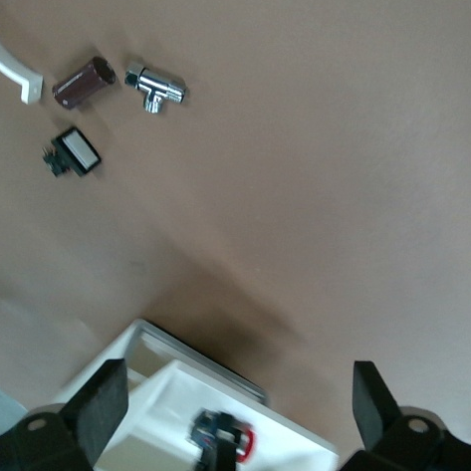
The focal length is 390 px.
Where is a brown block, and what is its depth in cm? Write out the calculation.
Location: (84, 83)
Opposite edges: (56, 101), (109, 66)
Apparent size = √((109 - 56)² + (101 - 66)²) = 64 px
Actual size ≈ 6.7 cm
Depth = focal length × actual size / apparent size = 390 × 6.7 / 64 = 40.8 cm
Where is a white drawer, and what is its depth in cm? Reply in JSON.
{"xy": [166, 391], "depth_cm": 45.2}
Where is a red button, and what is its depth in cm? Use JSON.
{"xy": [250, 443], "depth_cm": 47.3}
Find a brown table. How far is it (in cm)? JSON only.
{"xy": [360, 192], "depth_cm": 44.3}
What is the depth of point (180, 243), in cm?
52.1
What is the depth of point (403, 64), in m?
0.359
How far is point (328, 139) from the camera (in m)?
0.411
